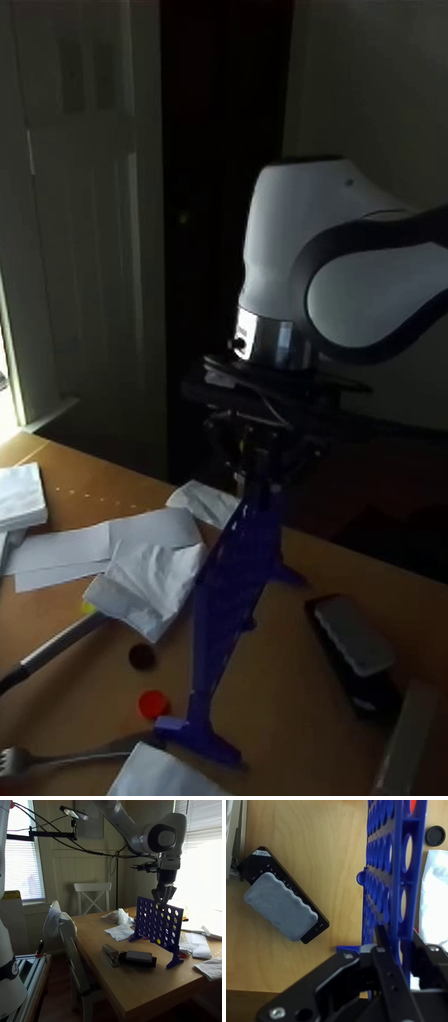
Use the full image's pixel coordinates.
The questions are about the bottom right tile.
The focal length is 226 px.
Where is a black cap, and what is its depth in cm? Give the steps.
Location: (435, 836)
Endpoints: (435, 825), (435, 846)
Apparent size = 846 - 825 = 21 px
Real size ≈ 3.1 cm
Distance from the camera = focal length · real size / apparent size = 226 · 3.1 / 21 = 33.4 cm
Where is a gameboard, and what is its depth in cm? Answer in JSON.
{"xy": [409, 874], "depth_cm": 12.7}
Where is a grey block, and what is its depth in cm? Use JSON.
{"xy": [281, 906], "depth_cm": 33.5}
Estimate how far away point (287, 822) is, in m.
0.347
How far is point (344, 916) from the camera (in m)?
0.391
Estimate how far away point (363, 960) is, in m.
0.125
